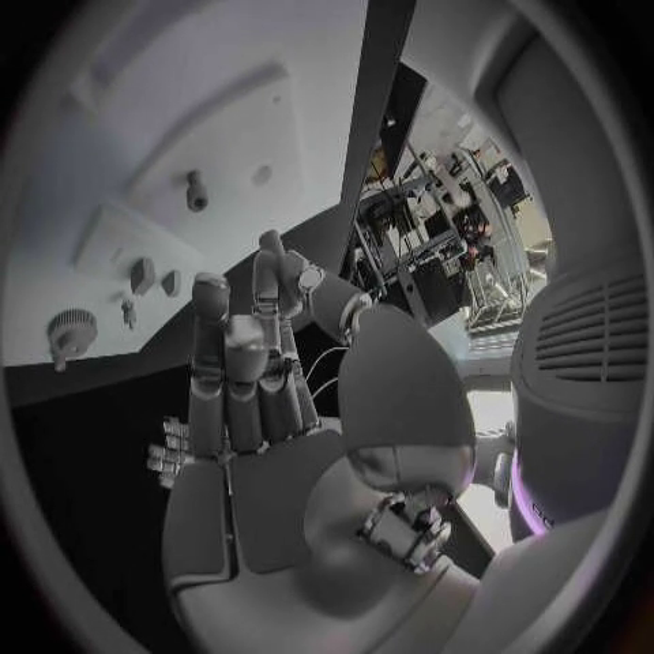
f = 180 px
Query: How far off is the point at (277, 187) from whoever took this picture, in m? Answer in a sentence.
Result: From the lens, the point at (277, 187) is about 0.138 meters away.
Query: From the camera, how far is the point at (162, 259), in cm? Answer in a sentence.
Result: Looking through the camera, the point at (162, 259) is about 11.6 centimeters away.
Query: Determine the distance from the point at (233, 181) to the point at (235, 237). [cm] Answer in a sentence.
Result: The vector from the point at (233, 181) to the point at (235, 237) has a length of 6.5 centimeters.
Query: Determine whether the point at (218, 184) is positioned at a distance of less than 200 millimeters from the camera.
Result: yes
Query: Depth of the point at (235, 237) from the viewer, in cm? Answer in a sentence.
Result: The camera sees the point at (235, 237) at a depth of 16.4 centimeters.
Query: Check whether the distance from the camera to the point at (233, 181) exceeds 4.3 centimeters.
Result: yes
